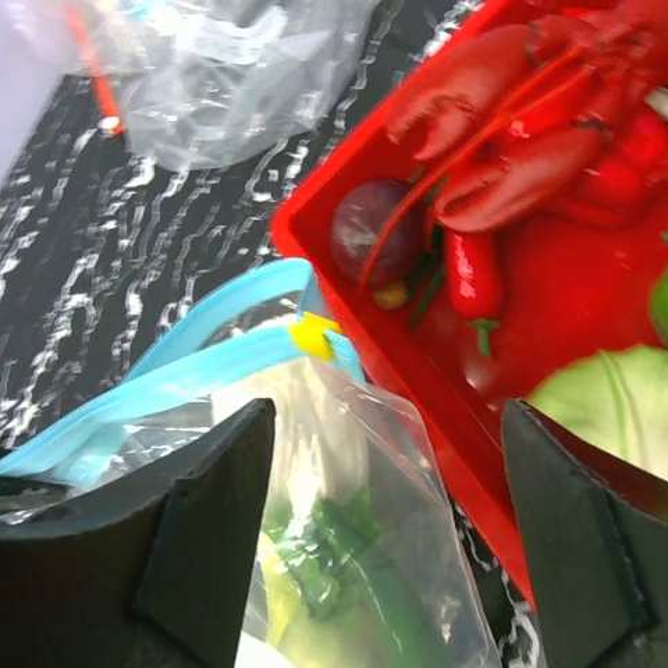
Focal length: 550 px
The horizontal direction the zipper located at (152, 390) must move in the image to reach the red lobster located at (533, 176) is right.
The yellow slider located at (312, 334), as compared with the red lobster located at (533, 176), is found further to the left in the image.
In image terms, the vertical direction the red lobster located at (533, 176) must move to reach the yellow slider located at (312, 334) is down.
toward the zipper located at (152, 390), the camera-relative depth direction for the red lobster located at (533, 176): closer
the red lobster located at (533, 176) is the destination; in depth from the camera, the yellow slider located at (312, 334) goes farther
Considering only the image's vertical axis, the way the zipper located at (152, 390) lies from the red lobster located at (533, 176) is down.
